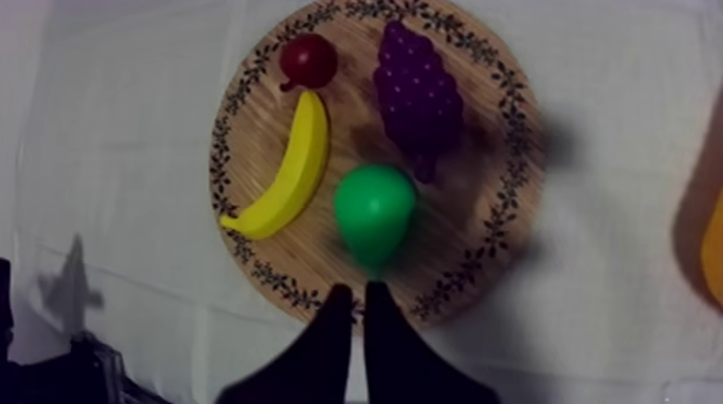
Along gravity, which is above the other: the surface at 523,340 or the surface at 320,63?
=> The surface at 320,63.
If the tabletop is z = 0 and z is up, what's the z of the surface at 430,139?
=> 4.0 cm.
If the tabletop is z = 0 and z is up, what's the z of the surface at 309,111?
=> 2.8 cm.
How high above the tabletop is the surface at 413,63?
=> 4.5 cm.
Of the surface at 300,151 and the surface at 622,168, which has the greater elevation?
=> The surface at 300,151.
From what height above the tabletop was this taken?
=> 33.4 cm.
